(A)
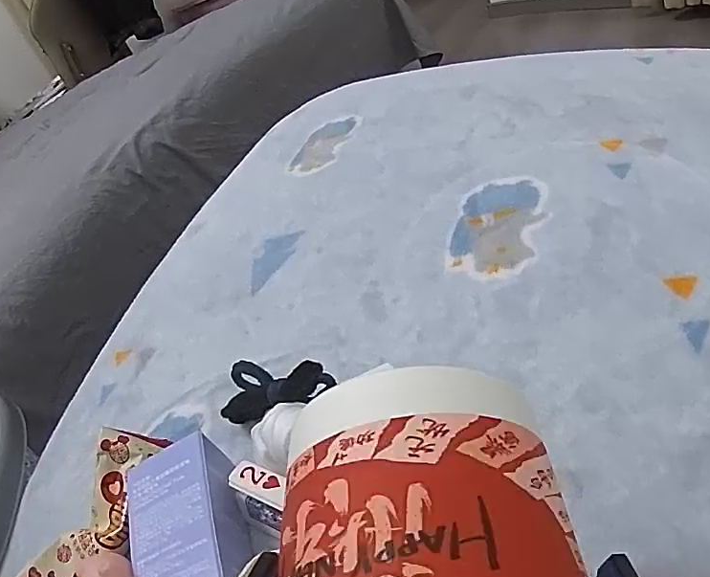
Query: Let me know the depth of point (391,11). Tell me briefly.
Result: Somewhere near 114.7 cm.
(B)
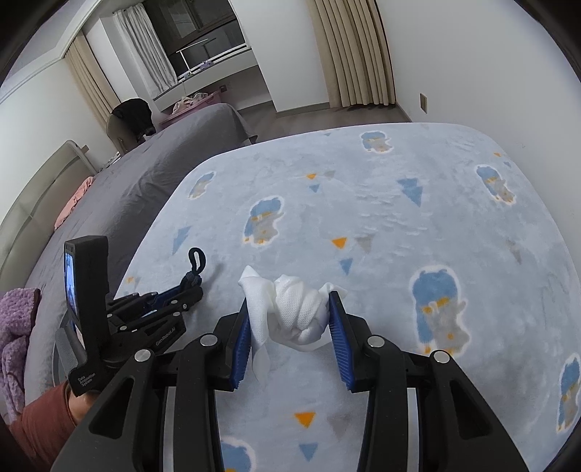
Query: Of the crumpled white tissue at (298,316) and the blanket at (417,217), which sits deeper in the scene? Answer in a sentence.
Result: The farther one is the blanket.
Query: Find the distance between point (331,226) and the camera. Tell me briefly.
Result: Roughly 24.7 cm from the viewpoint.
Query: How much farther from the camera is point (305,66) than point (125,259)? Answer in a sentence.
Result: I'd say 82.9 cm.
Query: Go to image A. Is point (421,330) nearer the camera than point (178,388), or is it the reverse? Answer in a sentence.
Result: Point (421,330) is closer to the camera.
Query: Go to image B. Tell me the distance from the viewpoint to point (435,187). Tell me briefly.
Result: 23.5 cm from the camera.
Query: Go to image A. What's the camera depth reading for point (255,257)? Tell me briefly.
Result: Close to 39.1 cm.
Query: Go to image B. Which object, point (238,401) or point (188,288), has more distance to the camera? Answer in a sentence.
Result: That would be point (188,288).
